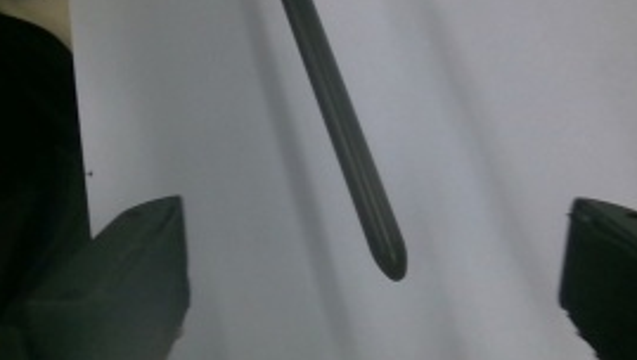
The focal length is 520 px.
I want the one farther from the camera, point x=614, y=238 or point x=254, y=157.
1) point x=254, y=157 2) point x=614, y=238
1
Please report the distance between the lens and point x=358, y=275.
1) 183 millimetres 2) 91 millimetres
1
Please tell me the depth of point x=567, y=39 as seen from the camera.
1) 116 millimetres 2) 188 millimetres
2
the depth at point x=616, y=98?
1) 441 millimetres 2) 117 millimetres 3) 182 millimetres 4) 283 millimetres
3
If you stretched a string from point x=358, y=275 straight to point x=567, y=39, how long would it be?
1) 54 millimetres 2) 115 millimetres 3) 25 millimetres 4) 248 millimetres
2
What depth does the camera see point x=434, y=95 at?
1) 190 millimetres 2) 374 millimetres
1
